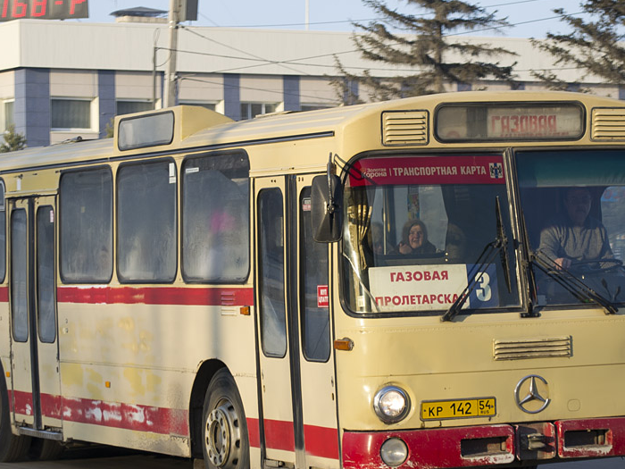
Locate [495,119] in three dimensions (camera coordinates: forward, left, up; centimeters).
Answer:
(977, -125, 79)

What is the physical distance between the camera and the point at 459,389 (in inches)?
368

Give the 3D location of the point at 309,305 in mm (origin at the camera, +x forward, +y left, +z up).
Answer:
(9917, 22, -495)

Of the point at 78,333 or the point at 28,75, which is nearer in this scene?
the point at 78,333

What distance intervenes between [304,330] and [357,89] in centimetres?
4237

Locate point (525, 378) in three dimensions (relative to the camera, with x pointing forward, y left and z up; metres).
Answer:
(9.49, -1.42, -0.96)

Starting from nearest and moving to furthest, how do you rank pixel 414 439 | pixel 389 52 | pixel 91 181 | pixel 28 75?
pixel 414 439, pixel 91 181, pixel 389 52, pixel 28 75

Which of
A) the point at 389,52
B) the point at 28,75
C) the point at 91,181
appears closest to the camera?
the point at 91,181

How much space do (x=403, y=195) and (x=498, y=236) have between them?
699 mm

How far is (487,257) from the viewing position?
9.51m

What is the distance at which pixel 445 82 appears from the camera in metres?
44.3

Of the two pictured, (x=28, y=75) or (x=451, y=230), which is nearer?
(x=451, y=230)

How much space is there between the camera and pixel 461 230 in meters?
9.48

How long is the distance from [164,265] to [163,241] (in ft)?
0.67

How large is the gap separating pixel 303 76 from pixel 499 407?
2124 inches

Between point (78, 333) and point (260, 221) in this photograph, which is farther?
point (78, 333)

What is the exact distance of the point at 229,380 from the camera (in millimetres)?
11006

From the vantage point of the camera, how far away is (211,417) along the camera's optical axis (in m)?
11.1

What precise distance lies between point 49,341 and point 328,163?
5177 millimetres

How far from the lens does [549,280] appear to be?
31.6ft

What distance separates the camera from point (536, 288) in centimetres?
956

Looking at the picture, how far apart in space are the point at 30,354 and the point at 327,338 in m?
5.25

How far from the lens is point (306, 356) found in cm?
994
